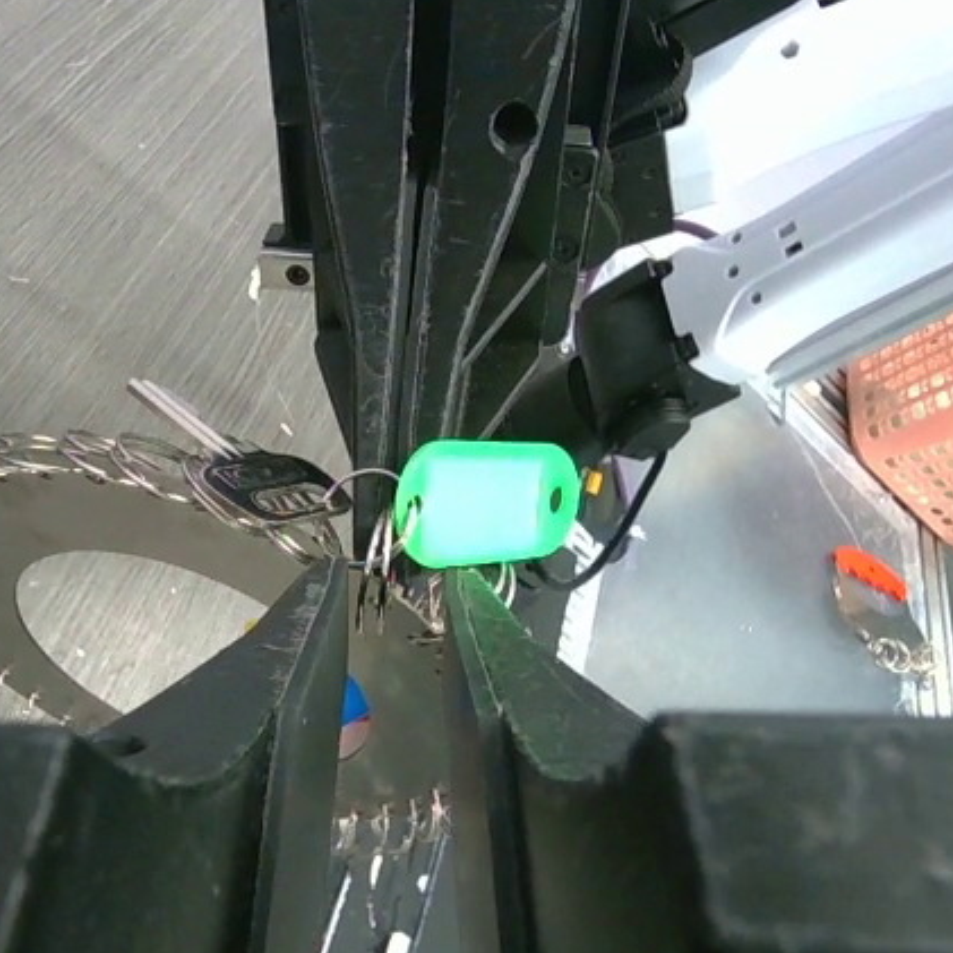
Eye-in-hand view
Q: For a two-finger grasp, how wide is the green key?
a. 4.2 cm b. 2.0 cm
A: b
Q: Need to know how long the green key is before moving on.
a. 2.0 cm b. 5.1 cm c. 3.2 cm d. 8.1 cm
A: c
